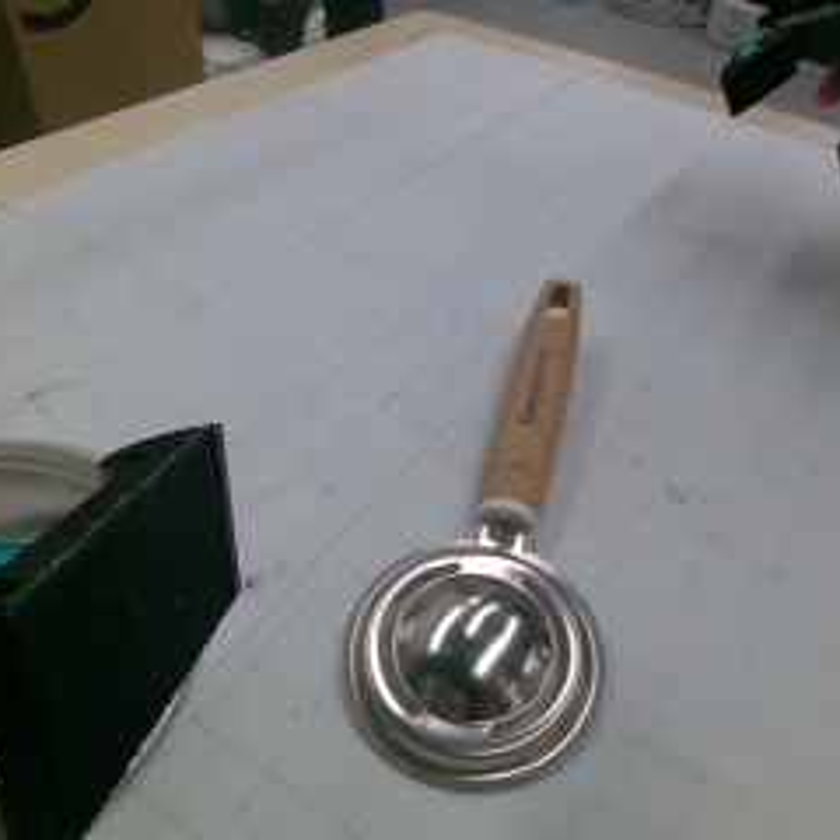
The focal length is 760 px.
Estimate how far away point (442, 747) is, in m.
0.197
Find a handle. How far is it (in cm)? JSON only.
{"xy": [537, 400], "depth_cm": 26.9}
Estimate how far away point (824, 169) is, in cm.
50.8
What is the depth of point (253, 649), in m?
0.212
